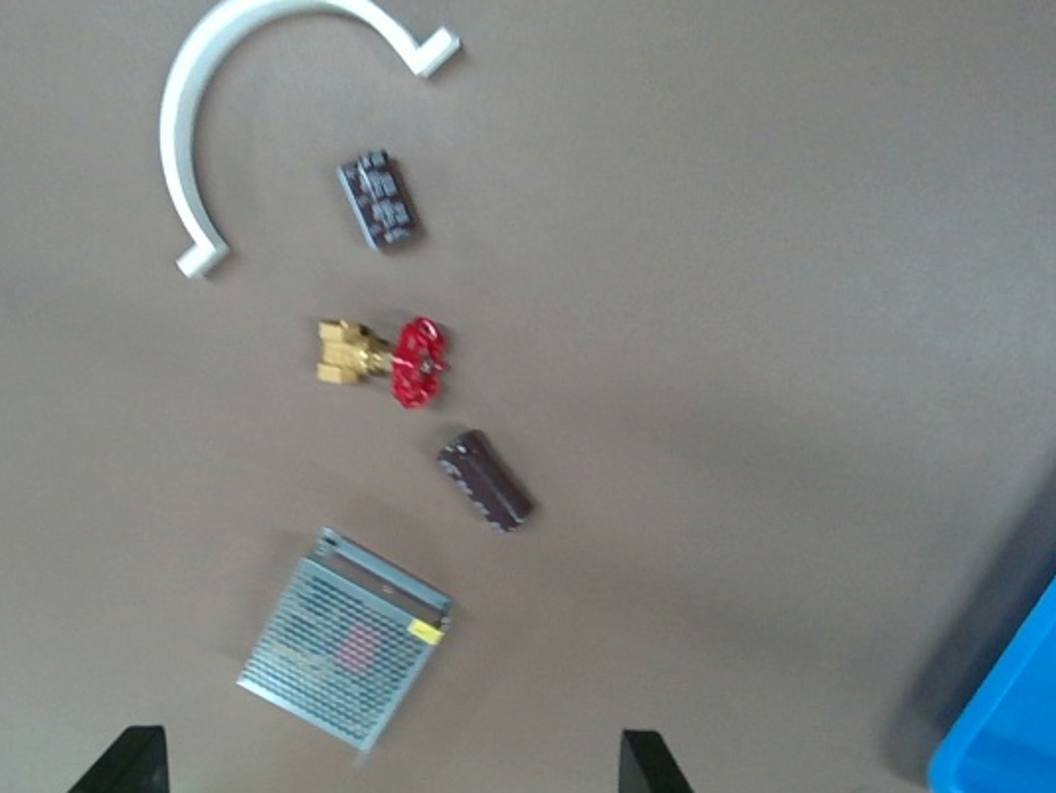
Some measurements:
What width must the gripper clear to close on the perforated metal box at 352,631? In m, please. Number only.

0.099

